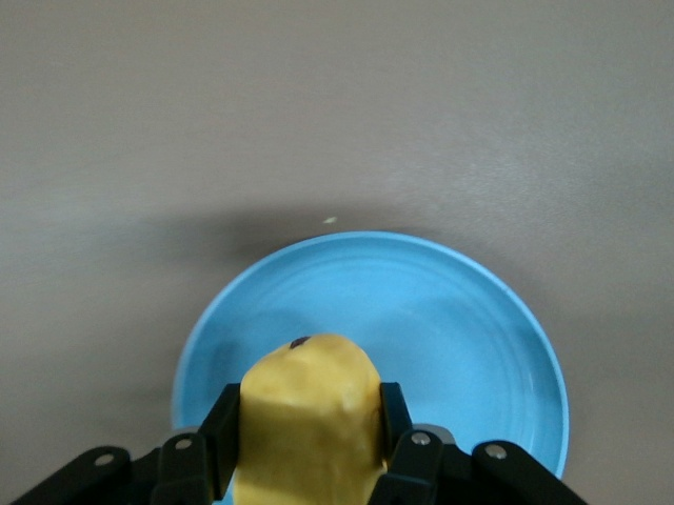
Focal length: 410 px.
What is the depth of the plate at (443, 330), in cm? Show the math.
Actual size ≈ 17.7 cm
Edge pixels: (199, 319), (559, 365)
Size in the image = √((559 − 199)² + (365 − 319)²) = 363 px
Distance = focal length × actual size / size in the image = 410 × 17.7 / 363 = 20.0 cm
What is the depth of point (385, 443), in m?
0.134
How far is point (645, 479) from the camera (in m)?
0.218
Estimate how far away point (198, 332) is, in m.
0.204
